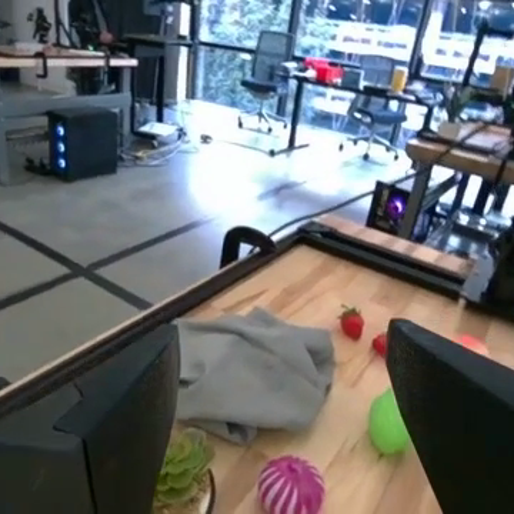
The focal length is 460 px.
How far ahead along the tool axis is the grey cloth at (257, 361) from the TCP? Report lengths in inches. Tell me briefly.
13 inches from the fingertips.

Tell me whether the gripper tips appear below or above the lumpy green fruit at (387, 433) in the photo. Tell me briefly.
The gripper tips appear above the lumpy green fruit at (387, 433) in the photo.

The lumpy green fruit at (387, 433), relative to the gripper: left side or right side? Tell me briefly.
Hmm, right.

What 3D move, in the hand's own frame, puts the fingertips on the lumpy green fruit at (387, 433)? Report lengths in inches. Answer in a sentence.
Using the gripper's own axes, the move from the fingertips to the lumpy green fruit at (387, 433) is 5 inches right, 10 inches down and 11 inches forward.

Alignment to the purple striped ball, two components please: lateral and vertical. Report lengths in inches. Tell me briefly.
Roughly 1 inch to the right and 10 inches down.

